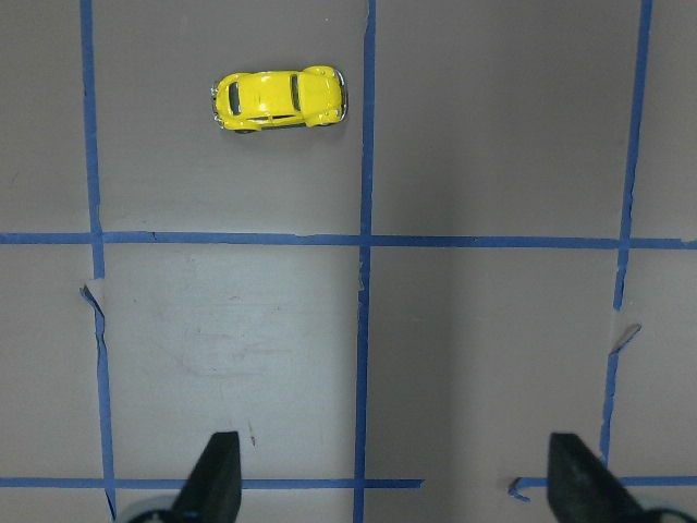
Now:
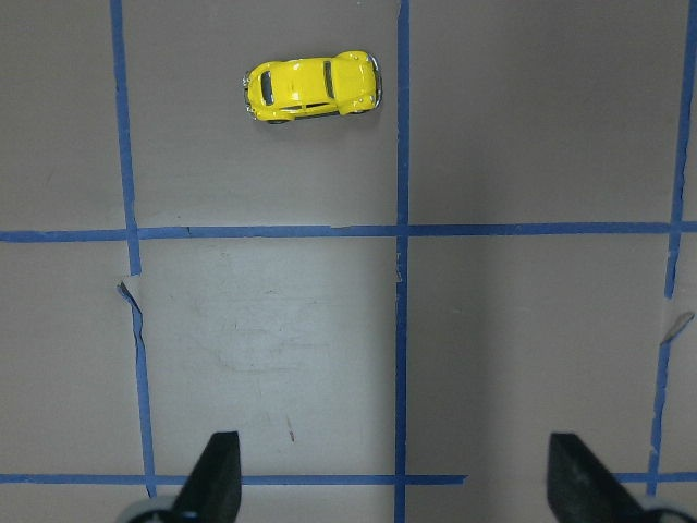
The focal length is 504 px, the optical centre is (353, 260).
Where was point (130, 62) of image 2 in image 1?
[98, 67]
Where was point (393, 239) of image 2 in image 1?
[357, 248]
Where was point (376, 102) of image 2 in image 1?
[341, 116]
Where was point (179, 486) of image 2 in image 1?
[138, 490]
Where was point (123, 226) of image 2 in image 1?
[88, 229]
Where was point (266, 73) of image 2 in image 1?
[234, 84]
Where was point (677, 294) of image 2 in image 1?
[625, 307]
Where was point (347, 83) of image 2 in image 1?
[314, 96]
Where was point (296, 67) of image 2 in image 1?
[264, 79]
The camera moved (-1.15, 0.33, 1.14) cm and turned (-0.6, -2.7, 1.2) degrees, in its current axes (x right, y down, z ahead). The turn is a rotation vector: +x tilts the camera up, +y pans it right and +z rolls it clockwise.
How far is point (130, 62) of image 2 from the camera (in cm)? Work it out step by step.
Same point in image 1: (98, 67)
Lens distortion: small
Corrected for the turn = (98, 67) rotated by (0.6, 2.7, -1.2) degrees = (122, 70)
Shift in x = 122 - 130 = -8 px, too small to triangulate
Estimated depth ≈ 42.7 cm
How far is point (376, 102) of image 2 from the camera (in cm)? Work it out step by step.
Same point in image 1: (341, 116)
Lens distortion: small
Corrected for the turn = (341, 116) rotated by (0.6, 2.7, -1.2) degrees = (362, 110)
Shift in x = 362 - 376 = -14 px
Pixels from centre = 362 - 353 = 9 px
Depth = (focal length · move right - pixels from centre · move ahead) / shift = (504 · (-1.15) - 9 · 1.14) / (-14) = (-579.6 - 10.26) / (-14) = -589.86 / (-14) = 42.1 cm
